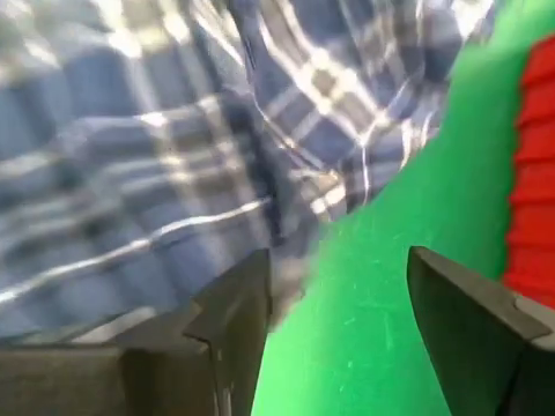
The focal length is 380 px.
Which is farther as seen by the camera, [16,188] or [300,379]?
[300,379]

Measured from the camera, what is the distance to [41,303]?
6.38 inches

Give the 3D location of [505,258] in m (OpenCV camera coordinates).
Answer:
(0.181, 0.040, 0.283)

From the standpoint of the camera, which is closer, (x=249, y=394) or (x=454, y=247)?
(x=249, y=394)

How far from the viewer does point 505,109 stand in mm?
288

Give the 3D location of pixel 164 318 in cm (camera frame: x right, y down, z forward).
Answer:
(-2.0, 1.9, 6.7)

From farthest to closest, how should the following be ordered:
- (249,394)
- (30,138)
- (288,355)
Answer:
(288,355), (30,138), (249,394)

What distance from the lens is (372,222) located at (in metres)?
0.240

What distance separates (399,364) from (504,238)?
13.2 centimetres

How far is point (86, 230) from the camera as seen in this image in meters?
0.168

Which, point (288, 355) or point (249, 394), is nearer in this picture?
point (249, 394)

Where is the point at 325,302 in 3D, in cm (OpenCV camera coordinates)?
(3.0, 5.7, 22.6)

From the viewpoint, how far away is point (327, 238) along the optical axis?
228 mm

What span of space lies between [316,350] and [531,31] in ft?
1.025

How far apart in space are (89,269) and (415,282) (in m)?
0.138

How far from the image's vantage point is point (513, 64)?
11.50 inches

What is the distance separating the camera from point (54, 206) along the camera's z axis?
0.165 metres

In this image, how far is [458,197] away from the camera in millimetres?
269

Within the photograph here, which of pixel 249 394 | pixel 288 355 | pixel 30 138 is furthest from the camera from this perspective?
pixel 288 355

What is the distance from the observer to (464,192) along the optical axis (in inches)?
10.65

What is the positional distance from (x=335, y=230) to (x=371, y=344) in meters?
0.079

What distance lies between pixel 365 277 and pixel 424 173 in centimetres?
8.6

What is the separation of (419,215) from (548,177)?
0.094 m
